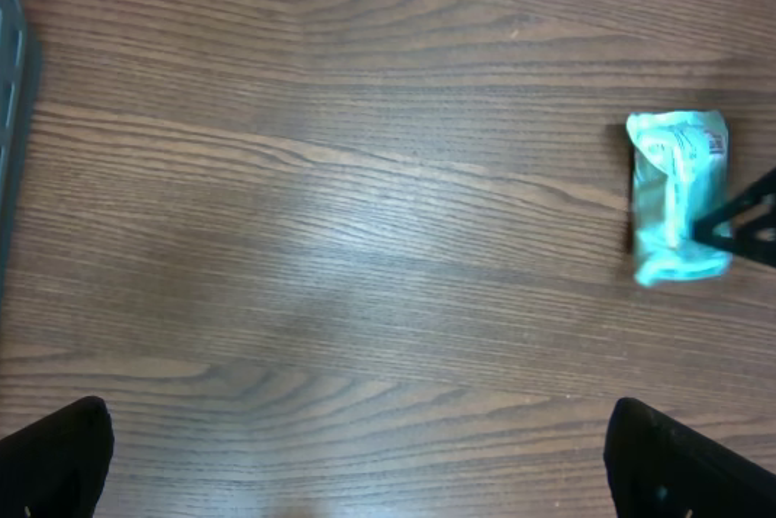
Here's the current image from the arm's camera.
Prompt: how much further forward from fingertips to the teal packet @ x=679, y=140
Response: 10 in

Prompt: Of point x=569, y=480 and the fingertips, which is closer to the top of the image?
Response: the fingertips

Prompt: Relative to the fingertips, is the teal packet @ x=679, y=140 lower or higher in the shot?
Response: higher

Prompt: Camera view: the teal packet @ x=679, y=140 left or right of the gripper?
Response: right

